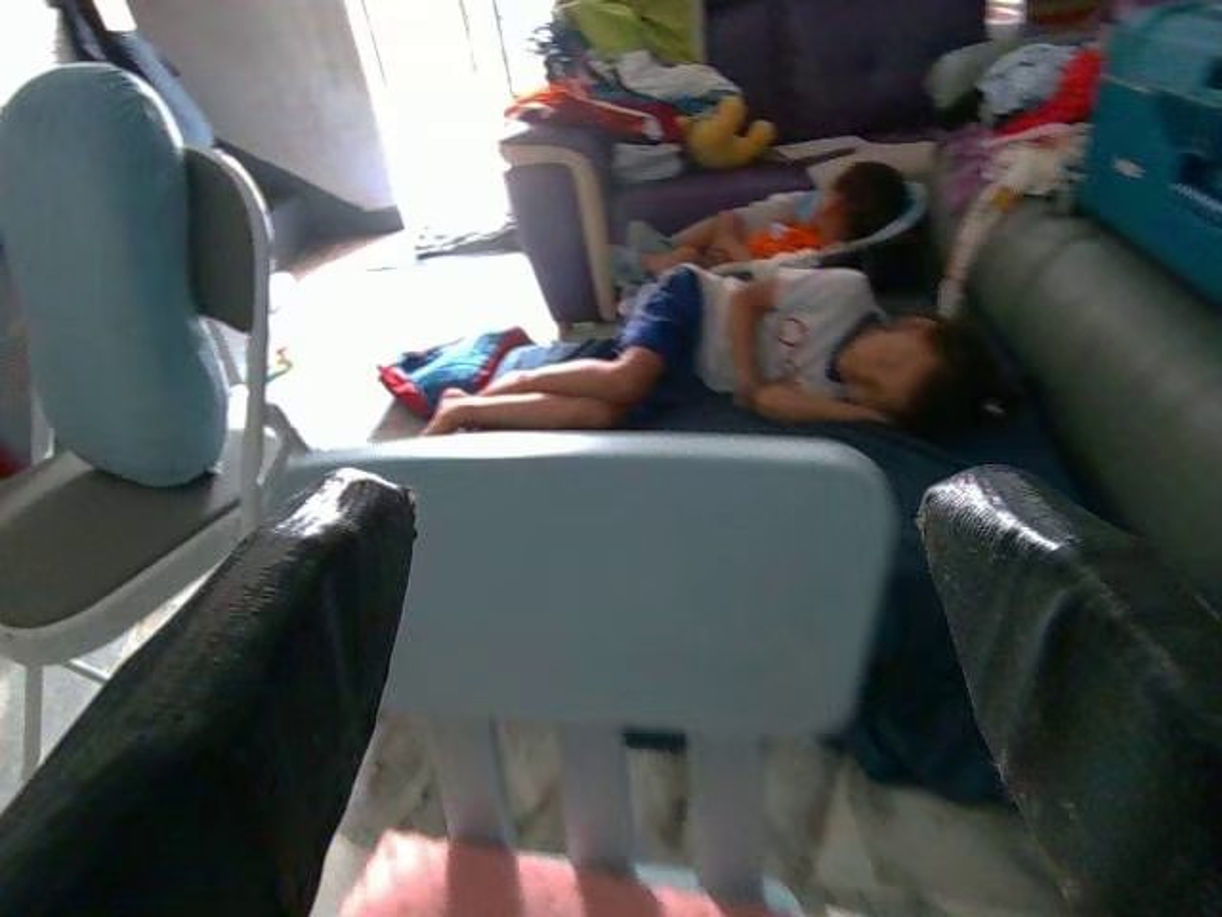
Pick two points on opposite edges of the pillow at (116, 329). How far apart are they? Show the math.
Actual span ≈ 45.7 cm
Endpoints: (68, 68), (145, 485)
Apparent span = sqrt((145 - 68)^2 + (485 - 68)^2) = 424 px
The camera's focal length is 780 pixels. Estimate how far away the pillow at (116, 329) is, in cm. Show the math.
Distance = focal length * actual span / apparent span = 780 * 45.7 / 424 = 84.1 cm
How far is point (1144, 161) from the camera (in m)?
0.920
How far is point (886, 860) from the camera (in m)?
0.833
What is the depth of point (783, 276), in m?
1.151
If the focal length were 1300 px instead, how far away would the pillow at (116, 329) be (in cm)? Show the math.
Distance = focal length * actual span / apparent span = 1300 * 45.7 / 424 = 140.1 cm
